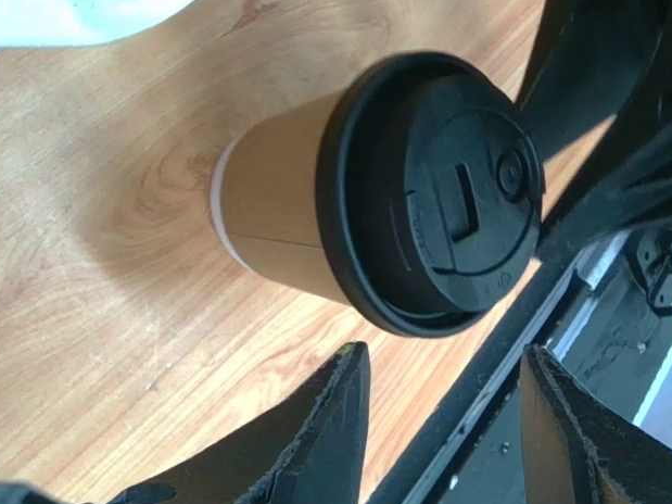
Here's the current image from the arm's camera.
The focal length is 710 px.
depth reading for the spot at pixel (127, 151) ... 0.255 m
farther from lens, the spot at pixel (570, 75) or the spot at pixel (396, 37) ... the spot at pixel (396, 37)
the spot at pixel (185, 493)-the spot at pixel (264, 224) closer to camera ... the spot at pixel (185, 493)
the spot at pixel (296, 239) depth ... 0.222 m
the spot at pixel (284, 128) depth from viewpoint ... 0.238 m
